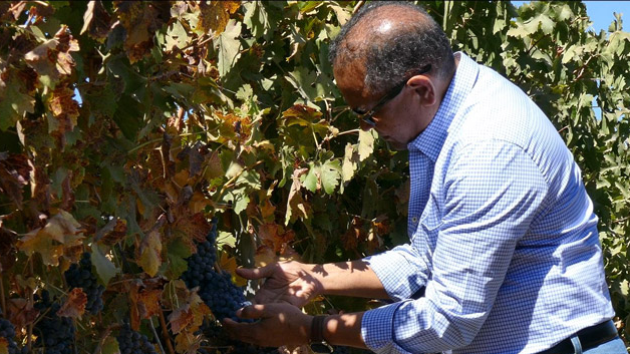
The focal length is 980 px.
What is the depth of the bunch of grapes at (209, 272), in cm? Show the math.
Endpoints: (200, 241), (236, 320)
Physical size: about 26.7 cm
Apparent size = sqrt((236 - 200)^2 + (320 - 241)^2) = 87 px
Depth = focal length * physical size / apparent size = 980 * 26.7 / 87 = 300.8 cm
